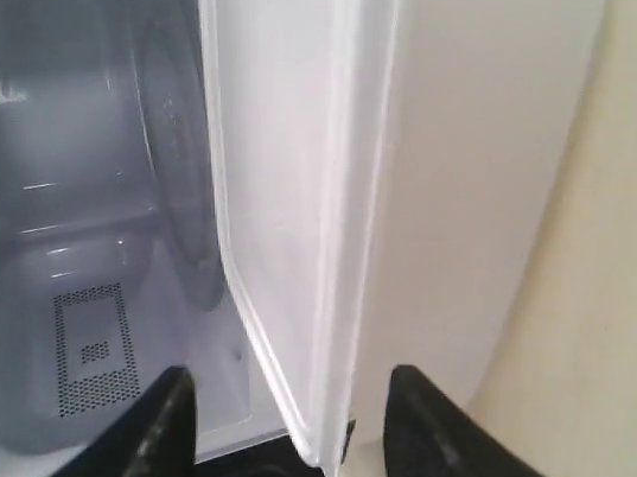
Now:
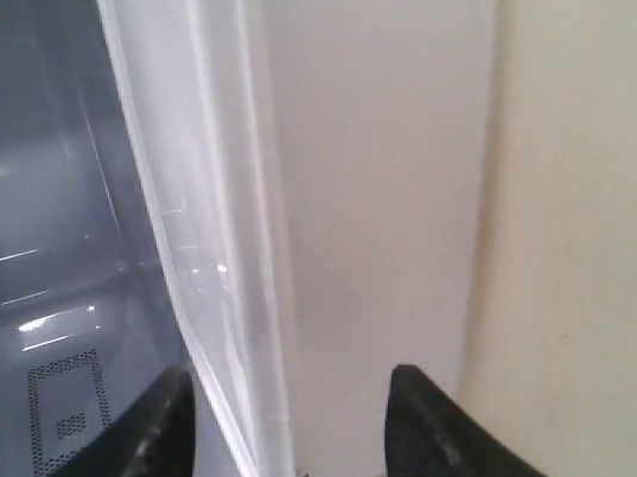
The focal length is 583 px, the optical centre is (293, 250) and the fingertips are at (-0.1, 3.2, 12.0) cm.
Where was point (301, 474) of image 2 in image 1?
[351, 418]
